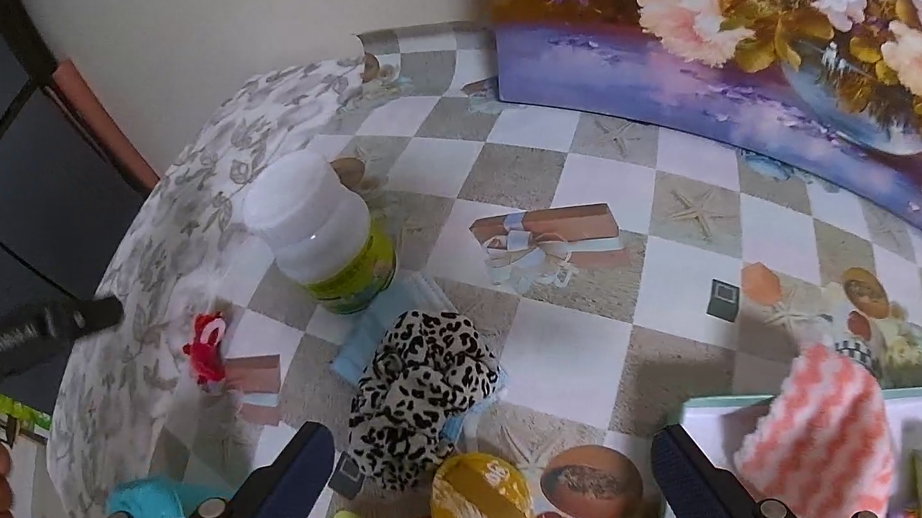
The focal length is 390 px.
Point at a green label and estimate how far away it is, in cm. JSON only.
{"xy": [348, 292], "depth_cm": 20.8}
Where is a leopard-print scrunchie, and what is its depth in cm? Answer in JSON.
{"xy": [434, 367], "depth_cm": 18.0}
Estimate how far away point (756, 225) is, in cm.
22.3
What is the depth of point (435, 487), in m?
0.165
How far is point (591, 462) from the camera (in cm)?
18.7
